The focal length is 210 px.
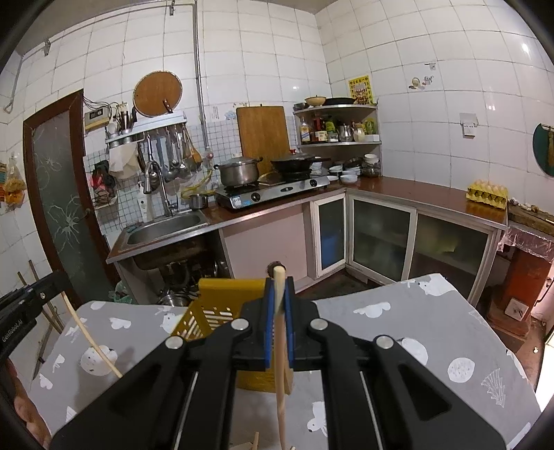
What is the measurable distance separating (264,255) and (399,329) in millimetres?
1022

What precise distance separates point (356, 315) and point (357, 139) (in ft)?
5.235

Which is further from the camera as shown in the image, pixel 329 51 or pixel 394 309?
pixel 329 51

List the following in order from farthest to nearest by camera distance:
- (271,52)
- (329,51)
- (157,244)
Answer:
(329,51) → (271,52) → (157,244)

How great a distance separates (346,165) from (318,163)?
14.19 inches

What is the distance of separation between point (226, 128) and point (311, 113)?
75.3 centimetres

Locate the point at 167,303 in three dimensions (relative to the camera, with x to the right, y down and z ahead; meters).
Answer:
(-0.696, 0.481, 1.161)

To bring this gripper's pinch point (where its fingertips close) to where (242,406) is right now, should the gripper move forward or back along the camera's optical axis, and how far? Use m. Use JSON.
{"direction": "forward", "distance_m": 0.104}

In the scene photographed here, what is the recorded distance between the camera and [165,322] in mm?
408

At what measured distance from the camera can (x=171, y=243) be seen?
3.301 ft

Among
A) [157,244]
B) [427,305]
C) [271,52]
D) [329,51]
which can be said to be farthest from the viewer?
[329,51]

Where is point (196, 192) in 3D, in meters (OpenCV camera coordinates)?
(-0.582, -0.251, 1.433)

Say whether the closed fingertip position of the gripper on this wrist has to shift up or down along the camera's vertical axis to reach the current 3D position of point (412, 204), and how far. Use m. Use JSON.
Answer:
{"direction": "up", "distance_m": 0.162}

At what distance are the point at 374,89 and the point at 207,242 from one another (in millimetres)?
1820

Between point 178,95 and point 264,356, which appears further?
point 178,95

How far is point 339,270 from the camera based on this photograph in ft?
5.399

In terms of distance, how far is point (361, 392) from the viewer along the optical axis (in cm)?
4.3

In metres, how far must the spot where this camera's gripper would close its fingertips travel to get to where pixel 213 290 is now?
0.189

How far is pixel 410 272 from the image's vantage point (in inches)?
45.45

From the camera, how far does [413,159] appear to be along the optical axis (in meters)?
1.406

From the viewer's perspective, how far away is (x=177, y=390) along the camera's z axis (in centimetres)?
4.8

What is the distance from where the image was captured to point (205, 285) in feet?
0.939

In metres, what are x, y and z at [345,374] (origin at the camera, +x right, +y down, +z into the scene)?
(0.021, 0.044, 0.051)

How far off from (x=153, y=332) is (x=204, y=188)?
1.242 m

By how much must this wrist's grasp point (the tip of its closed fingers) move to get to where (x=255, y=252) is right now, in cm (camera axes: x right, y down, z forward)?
(-13.1, 11.4, 112.3)

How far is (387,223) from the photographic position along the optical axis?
1.234 m

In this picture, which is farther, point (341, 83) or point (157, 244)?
point (341, 83)
